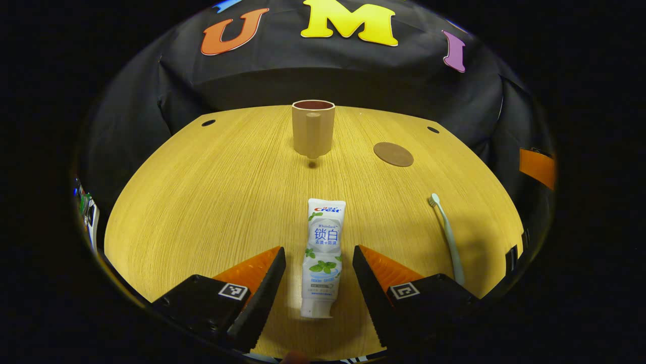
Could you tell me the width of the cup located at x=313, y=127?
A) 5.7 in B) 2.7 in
B
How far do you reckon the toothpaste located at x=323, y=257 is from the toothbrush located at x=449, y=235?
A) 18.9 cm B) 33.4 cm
A
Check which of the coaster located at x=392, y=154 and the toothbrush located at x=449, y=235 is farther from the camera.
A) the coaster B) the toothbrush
A
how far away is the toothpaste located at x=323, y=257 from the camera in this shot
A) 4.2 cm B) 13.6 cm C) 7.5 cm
B
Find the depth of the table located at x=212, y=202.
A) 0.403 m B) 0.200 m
B
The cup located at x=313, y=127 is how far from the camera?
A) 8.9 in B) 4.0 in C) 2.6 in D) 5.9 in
A
